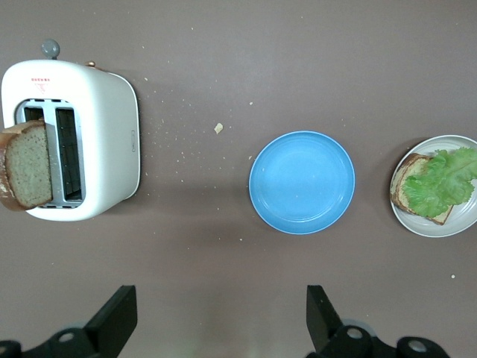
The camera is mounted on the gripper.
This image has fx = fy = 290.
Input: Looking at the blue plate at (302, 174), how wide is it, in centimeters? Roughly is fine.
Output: approximately 20 cm
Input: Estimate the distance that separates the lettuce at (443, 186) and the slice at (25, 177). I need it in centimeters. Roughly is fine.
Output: approximately 65 cm
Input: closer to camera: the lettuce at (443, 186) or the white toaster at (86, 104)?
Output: the white toaster
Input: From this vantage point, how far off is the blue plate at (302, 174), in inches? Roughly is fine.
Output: approximately 22 in
